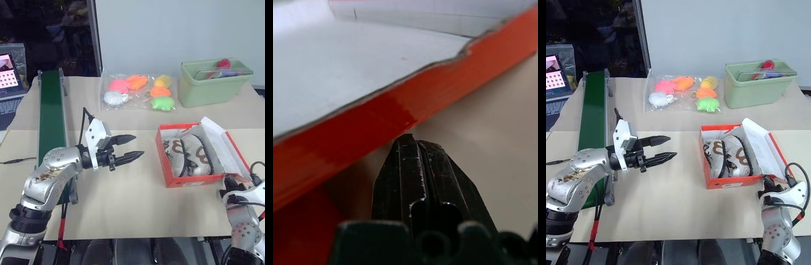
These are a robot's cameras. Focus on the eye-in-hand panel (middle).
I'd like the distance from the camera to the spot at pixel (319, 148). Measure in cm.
8 centimeters.
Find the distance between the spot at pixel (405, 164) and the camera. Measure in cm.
7 centimeters.
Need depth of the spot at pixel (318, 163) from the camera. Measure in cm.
8 centimeters.
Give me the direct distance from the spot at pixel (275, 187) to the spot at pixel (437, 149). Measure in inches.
2 inches.
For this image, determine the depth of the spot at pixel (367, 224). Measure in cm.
6 centimeters.
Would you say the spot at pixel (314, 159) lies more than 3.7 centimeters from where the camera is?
Yep.
